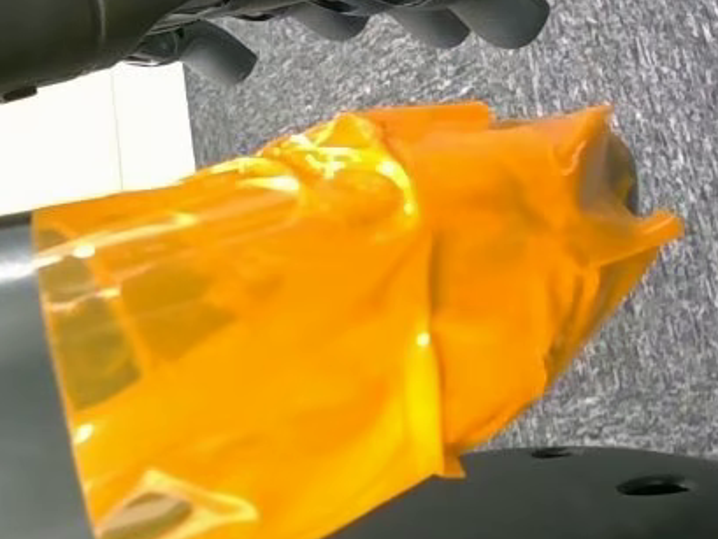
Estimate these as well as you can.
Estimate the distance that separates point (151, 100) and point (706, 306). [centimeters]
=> ~66.2 centimeters
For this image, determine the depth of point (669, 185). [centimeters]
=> ~52.4 centimeters
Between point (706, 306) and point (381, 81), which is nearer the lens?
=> Point (706, 306)
